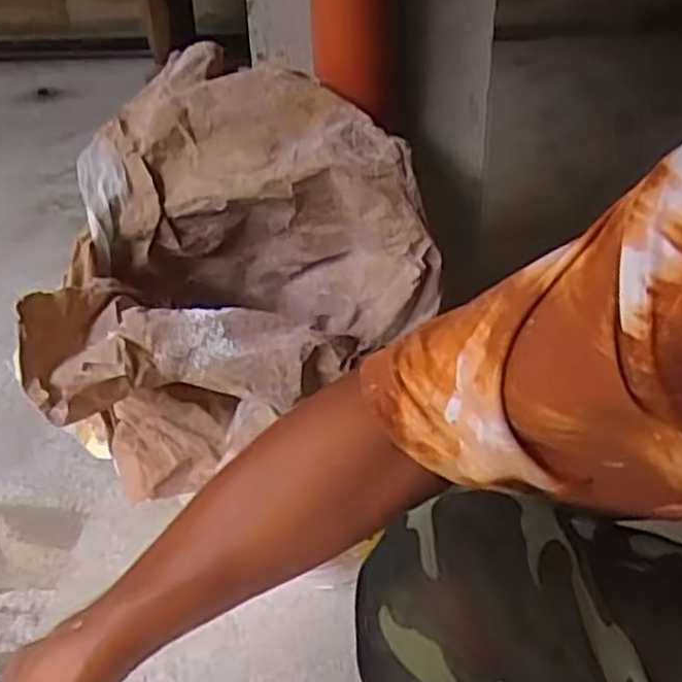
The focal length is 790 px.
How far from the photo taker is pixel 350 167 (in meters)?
0.695

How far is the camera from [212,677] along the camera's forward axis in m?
0.734

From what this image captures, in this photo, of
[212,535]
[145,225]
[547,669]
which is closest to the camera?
[547,669]

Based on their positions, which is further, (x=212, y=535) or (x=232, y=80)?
(x=232, y=80)

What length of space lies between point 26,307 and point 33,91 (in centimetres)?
202.2

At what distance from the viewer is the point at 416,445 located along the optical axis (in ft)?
1.370

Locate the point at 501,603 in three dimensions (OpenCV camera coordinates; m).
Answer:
(0.067, 0.109, 0.333)

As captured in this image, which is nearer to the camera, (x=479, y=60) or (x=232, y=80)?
(x=232, y=80)

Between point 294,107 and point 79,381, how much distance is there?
0.352 m

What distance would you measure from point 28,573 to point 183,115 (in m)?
0.632

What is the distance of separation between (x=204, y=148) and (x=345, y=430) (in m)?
0.384

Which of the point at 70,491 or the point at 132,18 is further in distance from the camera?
the point at 132,18

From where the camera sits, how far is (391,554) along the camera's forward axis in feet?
1.237

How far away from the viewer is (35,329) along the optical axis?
58.3 centimetres

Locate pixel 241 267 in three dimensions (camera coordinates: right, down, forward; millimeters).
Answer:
(-101, -75, 798)

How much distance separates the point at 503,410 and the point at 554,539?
61mm

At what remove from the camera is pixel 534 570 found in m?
0.341

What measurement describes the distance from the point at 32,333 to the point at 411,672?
0.384 meters

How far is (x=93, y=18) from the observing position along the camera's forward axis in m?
2.576

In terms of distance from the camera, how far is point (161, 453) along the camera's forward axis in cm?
67.6

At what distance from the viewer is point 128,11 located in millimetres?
2650

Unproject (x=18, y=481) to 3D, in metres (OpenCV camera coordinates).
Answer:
(-0.395, 0.172, 0.958)

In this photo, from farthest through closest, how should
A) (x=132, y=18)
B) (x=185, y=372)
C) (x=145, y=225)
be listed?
(x=132, y=18)
(x=145, y=225)
(x=185, y=372)
